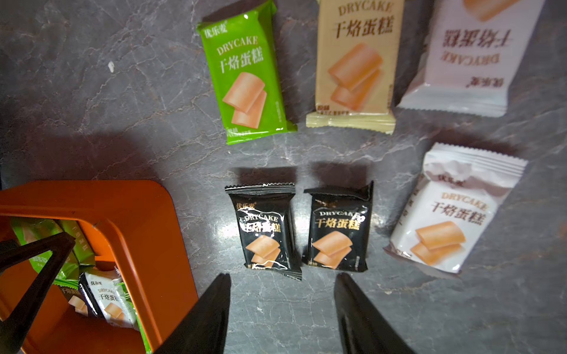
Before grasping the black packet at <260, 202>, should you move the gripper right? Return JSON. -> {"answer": false}
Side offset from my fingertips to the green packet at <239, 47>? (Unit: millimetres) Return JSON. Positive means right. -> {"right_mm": -26}
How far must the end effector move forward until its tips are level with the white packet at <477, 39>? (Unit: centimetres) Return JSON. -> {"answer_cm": 5.6}
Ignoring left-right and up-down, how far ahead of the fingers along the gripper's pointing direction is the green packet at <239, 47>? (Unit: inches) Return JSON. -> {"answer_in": 3.1}
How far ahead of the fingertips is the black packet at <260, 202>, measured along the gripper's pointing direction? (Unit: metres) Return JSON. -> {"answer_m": 0.066}
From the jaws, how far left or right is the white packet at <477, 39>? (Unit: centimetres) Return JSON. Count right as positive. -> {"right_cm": 9.9}
